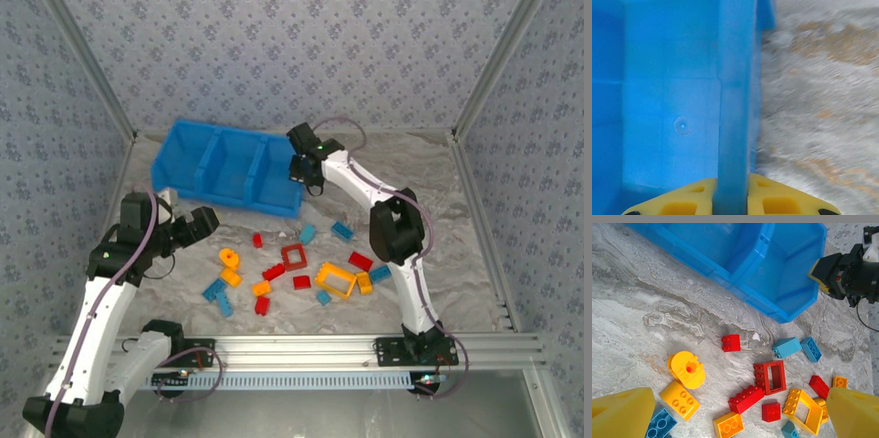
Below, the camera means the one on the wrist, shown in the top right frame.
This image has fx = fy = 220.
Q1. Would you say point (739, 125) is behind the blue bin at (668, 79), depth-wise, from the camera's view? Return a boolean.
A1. False

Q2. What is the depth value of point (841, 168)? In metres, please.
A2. From the lens, point (841, 168) is about 0.168 m away.

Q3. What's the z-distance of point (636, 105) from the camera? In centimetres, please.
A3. Point (636, 105) appears at a camera distance of 19.9 cm.

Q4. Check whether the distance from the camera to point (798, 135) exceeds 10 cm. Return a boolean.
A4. True

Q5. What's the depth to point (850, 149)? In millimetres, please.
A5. Along the camera's viewing axis, point (850, 149) is 166 mm out.

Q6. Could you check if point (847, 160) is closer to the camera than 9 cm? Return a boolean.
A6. False

